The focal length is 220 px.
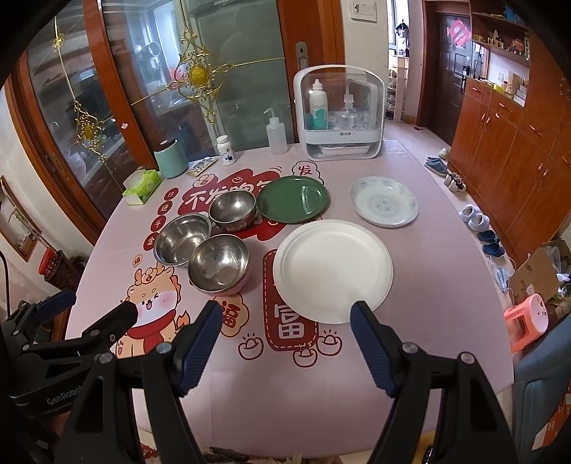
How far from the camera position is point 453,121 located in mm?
1834

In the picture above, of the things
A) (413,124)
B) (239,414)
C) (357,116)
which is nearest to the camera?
(239,414)

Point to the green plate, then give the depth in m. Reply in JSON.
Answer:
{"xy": [293, 200], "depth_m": 0.543}

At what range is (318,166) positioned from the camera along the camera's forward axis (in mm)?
636

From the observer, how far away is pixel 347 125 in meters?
0.549

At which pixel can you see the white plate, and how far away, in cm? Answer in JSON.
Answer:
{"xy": [332, 268], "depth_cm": 41.9}

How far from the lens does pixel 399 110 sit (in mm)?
2399

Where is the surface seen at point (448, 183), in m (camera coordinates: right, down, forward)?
(1.515, -0.583, 1.572)

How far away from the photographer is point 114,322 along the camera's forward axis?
0.336 ft

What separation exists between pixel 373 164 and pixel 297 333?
1.807 feet

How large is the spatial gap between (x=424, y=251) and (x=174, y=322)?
54.9 centimetres

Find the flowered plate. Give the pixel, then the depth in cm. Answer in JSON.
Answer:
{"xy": [384, 202], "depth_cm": 50.4}

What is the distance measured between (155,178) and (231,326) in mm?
636

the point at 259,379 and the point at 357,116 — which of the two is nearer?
the point at 259,379

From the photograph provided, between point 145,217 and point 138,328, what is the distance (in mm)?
383

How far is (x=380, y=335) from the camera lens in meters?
0.085

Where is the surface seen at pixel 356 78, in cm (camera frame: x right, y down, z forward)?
(20.0, -47.6, 46.3)

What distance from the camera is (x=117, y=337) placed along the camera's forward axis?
102 mm

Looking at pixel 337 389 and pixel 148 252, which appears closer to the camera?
pixel 337 389

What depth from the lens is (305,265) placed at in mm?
429
